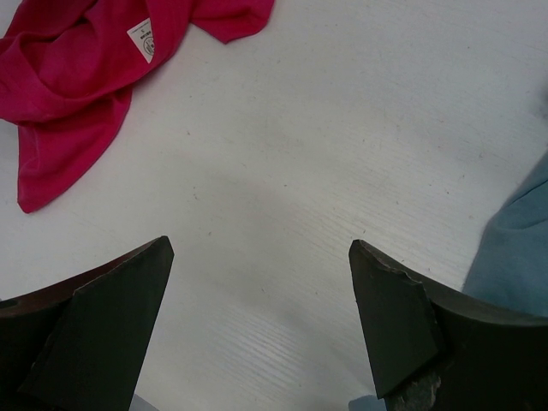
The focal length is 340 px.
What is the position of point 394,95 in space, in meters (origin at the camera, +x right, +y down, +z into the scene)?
(0.098, -0.094, 0.271)

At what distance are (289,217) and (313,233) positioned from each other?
0.073 ft

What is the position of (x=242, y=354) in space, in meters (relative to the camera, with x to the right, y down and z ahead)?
(-0.024, 0.108, 0.251)

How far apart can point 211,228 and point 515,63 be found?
275 mm

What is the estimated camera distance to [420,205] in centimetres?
25.3

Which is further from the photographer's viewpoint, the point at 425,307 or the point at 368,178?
the point at 368,178

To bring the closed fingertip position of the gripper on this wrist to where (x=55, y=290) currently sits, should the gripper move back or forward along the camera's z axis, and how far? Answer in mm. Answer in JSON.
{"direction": "back", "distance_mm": 63}

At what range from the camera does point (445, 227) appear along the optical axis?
0.248 metres

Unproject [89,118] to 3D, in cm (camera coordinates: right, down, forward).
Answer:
(-15.8, -7.9, 28.5)

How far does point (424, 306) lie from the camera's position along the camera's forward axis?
0.081 meters

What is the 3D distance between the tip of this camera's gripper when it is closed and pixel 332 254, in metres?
0.119

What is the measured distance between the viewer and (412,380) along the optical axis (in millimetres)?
87

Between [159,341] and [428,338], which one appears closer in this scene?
[428,338]

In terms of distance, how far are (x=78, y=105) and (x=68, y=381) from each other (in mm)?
254

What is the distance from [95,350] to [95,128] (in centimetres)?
25.1

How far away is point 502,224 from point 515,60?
135 millimetres

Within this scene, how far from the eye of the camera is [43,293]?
0.277ft

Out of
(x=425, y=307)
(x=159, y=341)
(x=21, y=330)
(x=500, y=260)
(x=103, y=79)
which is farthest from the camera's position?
(x=103, y=79)

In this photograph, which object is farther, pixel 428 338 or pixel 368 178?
pixel 368 178

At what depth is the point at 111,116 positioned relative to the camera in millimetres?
291

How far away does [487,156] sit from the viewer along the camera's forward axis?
253 millimetres

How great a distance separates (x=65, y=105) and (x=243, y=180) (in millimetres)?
152

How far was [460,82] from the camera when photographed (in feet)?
0.872

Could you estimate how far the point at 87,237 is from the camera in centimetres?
28.4

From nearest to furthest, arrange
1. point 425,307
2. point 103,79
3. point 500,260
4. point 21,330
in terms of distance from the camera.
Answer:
1. point 21,330
2. point 425,307
3. point 500,260
4. point 103,79

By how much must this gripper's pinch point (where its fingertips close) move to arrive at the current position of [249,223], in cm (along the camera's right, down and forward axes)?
(-1.3, -0.7, 11.9)

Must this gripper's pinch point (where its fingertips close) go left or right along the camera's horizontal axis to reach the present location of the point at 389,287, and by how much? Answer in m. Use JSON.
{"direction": "right", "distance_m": 0.042}
